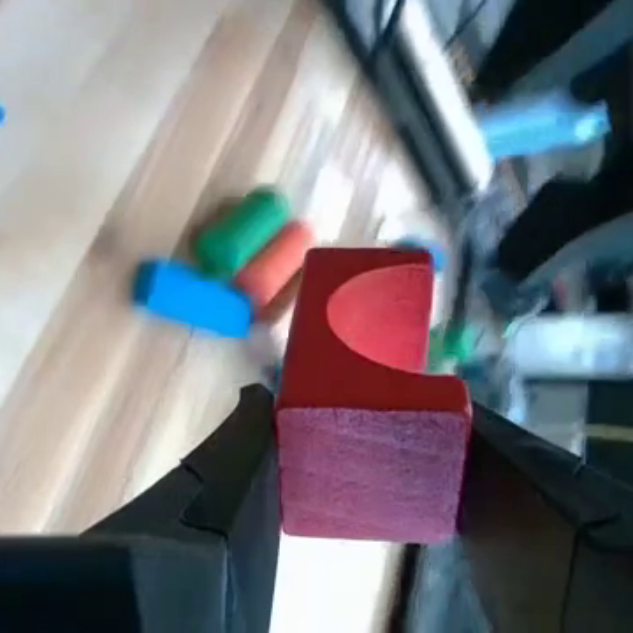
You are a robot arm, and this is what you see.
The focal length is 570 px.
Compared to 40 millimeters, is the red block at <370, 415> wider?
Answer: No
